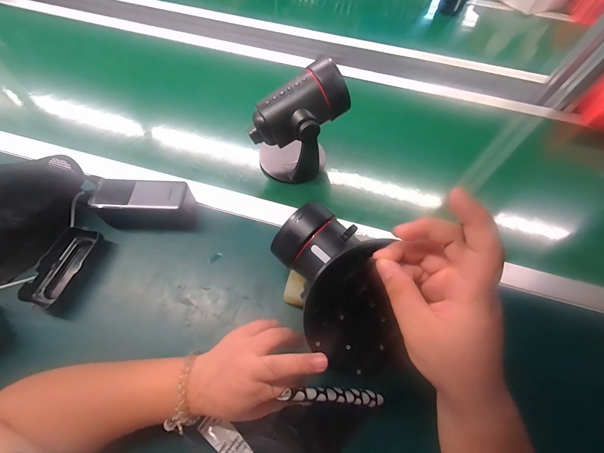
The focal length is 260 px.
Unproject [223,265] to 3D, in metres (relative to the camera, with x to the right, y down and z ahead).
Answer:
(-0.114, 0.058, 0.387)

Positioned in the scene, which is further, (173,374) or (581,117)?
(581,117)

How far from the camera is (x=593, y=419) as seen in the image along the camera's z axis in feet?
1.340

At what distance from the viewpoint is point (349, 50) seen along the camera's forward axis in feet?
3.105

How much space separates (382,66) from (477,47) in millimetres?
771

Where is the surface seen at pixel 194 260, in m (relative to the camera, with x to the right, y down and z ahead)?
(-0.158, 0.050, 0.388)

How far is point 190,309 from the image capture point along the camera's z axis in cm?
35.4

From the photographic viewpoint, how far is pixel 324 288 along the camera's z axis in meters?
0.205

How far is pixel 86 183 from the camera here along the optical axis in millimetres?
393

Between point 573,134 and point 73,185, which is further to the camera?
point 573,134

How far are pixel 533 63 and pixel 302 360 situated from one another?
161.5 cm

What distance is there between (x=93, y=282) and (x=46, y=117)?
133.0 cm

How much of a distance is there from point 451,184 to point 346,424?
104.3cm

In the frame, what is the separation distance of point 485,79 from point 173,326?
984 millimetres

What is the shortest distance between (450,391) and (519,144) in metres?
0.819

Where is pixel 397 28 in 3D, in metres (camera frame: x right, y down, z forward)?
(0.429, -0.889, 1.191)

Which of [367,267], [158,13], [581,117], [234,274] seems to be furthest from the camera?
[158,13]

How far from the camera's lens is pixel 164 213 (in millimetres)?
419

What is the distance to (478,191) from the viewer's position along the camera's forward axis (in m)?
0.859

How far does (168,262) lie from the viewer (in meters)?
0.386

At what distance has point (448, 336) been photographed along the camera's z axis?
155 millimetres

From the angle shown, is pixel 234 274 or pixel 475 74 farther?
pixel 475 74

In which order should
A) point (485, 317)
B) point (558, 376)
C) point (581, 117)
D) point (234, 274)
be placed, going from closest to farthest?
point (485, 317) → point (234, 274) → point (558, 376) → point (581, 117)
